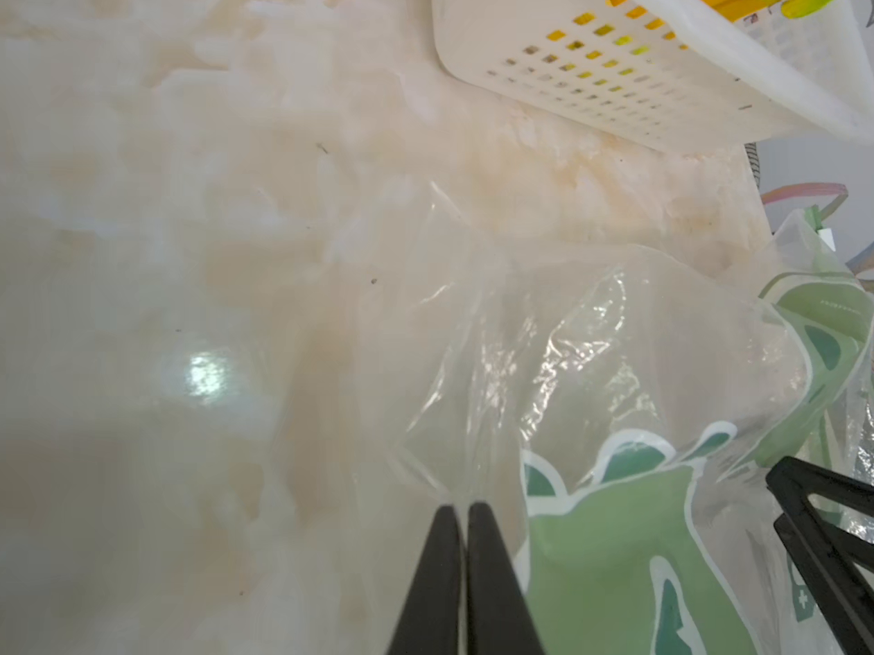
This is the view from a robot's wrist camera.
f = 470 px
Should the gripper go up or down in the frame to retreat from the white perforated basket at [566, 26]? Return JSON.
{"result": "down"}
Quick one: left or right to back the gripper off from the white perforated basket at [566, 26]? Return JSON.
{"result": "left"}
Determine whether a 6cm forward translation of the gripper leaves the fingertips short of the point level with the white perforated basket at [566, 26]. Return JSON.
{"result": true}
